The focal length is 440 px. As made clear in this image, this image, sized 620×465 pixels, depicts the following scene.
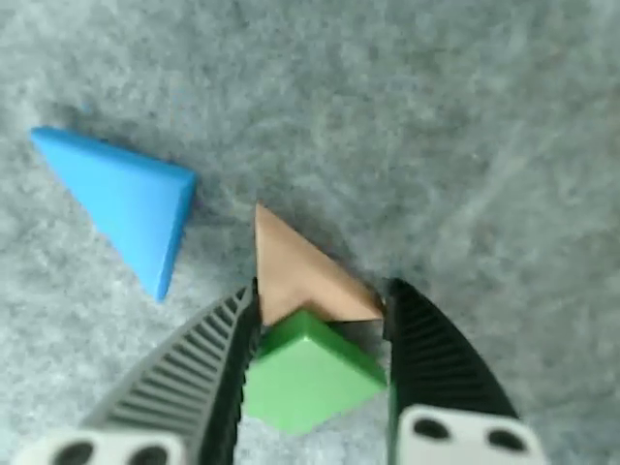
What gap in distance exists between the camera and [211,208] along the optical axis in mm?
98

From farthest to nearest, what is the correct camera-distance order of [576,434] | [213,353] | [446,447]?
1. [576,434]
2. [213,353]
3. [446,447]

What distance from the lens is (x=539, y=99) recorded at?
8.8 centimetres

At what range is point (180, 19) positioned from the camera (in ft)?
0.264

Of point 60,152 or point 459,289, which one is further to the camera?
point 459,289

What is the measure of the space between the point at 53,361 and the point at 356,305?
0.272ft

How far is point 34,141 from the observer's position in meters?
0.084

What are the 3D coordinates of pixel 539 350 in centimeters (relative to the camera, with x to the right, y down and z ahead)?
(6.5, 3.3, 12.0)

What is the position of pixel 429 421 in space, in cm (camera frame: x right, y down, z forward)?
(2.2, 3.2, 7.4)

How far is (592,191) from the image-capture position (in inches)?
3.88

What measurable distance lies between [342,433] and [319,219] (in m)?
0.073

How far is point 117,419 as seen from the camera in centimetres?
7.7

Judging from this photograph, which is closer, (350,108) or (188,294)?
(350,108)

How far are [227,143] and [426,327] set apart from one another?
59mm

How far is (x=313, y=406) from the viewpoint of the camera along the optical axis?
11.3 centimetres

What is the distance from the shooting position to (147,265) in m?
0.094

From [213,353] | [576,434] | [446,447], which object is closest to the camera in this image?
[446,447]

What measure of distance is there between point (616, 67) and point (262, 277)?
84 mm

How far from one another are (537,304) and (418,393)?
0.049 m

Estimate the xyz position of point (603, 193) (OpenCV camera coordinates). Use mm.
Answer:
(68, -8, 99)

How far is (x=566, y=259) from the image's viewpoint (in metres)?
0.105

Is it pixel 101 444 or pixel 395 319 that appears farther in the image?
pixel 395 319

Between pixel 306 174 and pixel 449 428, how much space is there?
0.054 metres
